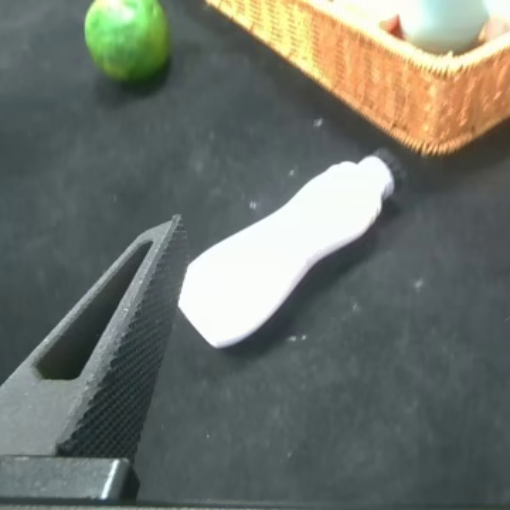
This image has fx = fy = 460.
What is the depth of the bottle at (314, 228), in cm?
26.0
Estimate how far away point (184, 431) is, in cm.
21.7
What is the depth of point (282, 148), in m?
0.33
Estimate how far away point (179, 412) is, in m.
0.22
